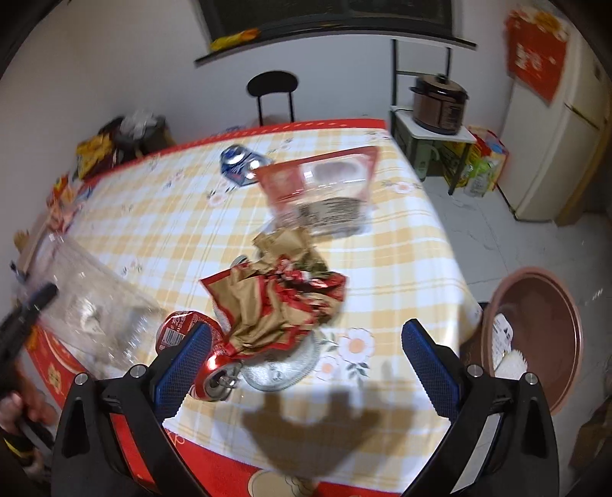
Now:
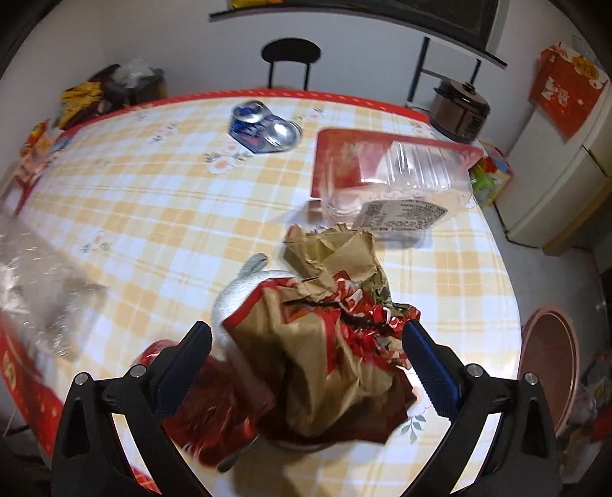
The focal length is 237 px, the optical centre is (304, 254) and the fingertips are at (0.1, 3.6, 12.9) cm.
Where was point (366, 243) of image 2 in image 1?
[296, 234]
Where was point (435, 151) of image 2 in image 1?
[339, 160]
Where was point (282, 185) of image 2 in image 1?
[258, 207]
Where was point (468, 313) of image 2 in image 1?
[402, 277]
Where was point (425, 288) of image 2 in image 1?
[363, 262]
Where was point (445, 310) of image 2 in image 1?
[380, 277]
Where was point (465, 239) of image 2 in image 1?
[400, 219]
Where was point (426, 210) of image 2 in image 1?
[346, 203]
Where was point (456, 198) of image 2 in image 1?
[370, 189]
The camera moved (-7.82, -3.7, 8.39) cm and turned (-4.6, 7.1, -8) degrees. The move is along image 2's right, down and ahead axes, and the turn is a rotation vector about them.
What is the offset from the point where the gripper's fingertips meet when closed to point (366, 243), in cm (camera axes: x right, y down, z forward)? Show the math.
Match in image 1: (296, 234)
Lens distortion: small
Corrected for the turn = (296, 234) rotated by (4.6, -7.1, 8) degrees = (270, 211)
Parallax in x = 270 - 366 = -96 px
Pixels from centre = 270 - 304 = -34 px
Depth = (focal length × move right - pixels from centre × move ahead) / parallax = (237 × (-7.82) - (-34) × 8.39) / (-96) = (-1853.34 - (-285.26)) / (-96) = -1568.08 / (-96) = 16.3 cm
Right of the camera = (x - centre x) × depth / focal length = (366 - 304) × 16.3 / 237 = 4.3 cm
Down from the camera = (y - centre y) × depth / focal length = (243 - 254) × 16.3 / 237 = -0.8 cm
Offset = (right, down, depth) - fingertips = (4.3, -0.8, 16.3) - (0.1, 3.6, 12.9) = (4.2, -4.4, 3.4) cm
Would the fingertips close on that exact spot? no
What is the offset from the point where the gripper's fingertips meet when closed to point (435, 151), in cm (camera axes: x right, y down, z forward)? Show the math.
Match in image 1: (339, 160)
Lens distortion: too large to triangulate
Depth by eye ≈ 14.2 cm
Right of the camera ≈ 9.6 cm
Down from the camera ≈ -7.5 cm
Offset = (right, down, depth) - fingertips = (9.6, -7.5, 14.2) - (0.1, 3.6, 12.9) = (9.5, -11.1, 1.3) cm
Would the fingertips close on that exact spot? no
